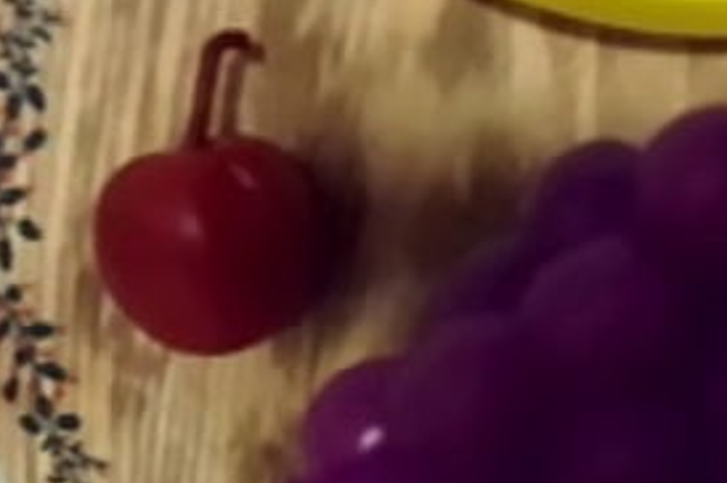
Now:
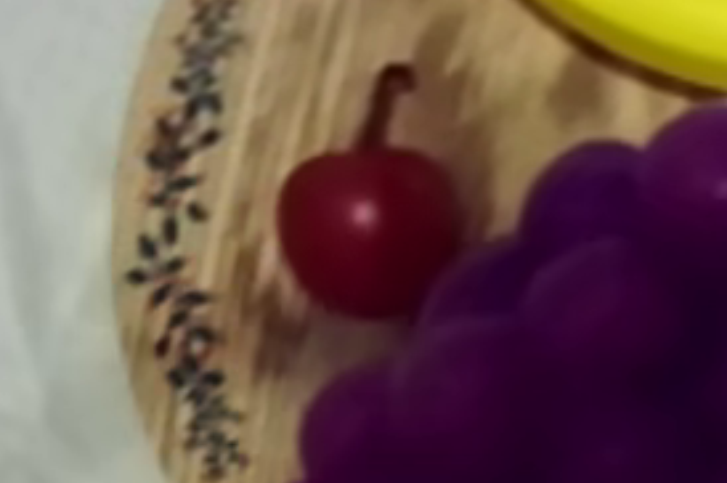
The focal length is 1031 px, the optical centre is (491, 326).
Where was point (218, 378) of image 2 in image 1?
[74, 422]
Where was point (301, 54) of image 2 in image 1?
[127, 28]
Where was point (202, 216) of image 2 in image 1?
[36, 234]
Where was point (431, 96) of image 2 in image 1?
[284, 66]
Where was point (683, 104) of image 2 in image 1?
[595, 52]
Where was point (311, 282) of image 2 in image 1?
[143, 313]
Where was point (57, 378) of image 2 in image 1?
out of view
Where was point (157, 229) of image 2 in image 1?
out of view
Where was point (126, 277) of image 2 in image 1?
out of view
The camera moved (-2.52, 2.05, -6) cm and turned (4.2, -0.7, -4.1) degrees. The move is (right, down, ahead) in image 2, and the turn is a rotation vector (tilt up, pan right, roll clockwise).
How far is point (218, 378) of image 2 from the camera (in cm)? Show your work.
Match in image 1: (74, 422)
Lens distortion: too large to triangulate
Depth ≈ 32.4 cm
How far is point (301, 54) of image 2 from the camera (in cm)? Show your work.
Match in image 1: (127, 28)
Lens distortion: too large to triangulate
Depth ≈ 30.6 cm
